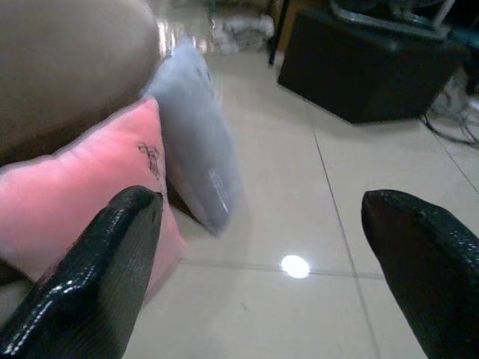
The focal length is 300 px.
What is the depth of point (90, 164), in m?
0.37
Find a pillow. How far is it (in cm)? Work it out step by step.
Position in the image: (202, 167)
Edge pixels: (172, 50), (217, 231)
Apparent span = √((217 - 172)² + (231 - 50)²) = 187 px
True span ≈ 39.6 cm
Distance from the camera = focal length × true span / apparent span = 300 × 39.6 / 187 = 63.5 cm
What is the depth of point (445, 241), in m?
0.07
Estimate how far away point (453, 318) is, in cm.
6.3
